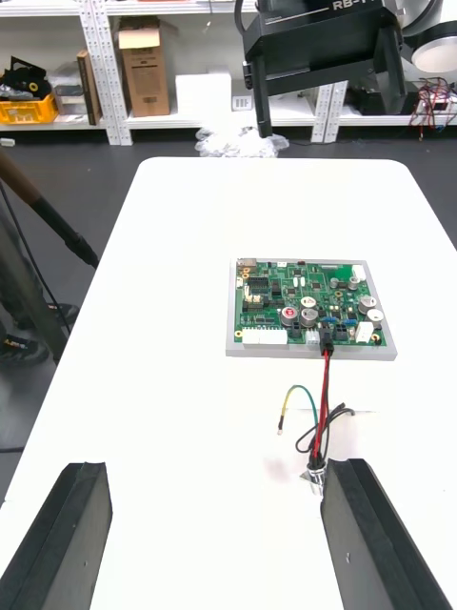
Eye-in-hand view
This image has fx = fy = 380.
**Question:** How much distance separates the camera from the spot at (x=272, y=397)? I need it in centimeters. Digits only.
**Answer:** 55.6

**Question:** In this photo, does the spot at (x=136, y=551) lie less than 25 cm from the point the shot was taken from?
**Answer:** no

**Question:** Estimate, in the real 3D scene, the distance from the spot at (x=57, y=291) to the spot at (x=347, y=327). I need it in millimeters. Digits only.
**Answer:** 1528

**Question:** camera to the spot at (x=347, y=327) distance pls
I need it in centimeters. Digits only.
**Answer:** 44.1

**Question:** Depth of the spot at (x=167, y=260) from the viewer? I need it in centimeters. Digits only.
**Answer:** 77.0

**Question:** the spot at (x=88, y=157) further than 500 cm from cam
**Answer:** no

